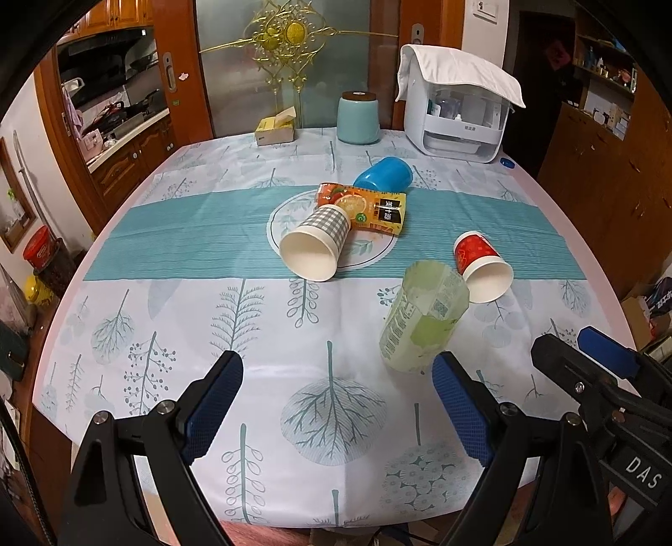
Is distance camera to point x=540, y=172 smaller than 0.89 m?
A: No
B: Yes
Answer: A
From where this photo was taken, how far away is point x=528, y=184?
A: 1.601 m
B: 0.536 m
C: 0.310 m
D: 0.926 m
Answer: B
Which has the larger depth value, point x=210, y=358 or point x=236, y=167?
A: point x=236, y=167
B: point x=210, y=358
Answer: A
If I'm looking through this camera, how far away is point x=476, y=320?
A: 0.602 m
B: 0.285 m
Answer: B
